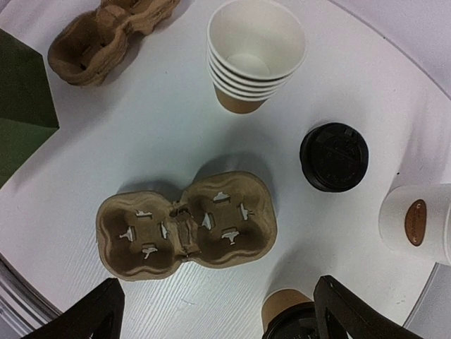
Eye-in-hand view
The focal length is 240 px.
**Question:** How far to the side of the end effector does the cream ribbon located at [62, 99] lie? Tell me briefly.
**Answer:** I can't find the cream ribbon in this picture.

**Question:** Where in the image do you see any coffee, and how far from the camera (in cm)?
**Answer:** [285, 315], 21.0 centimetres

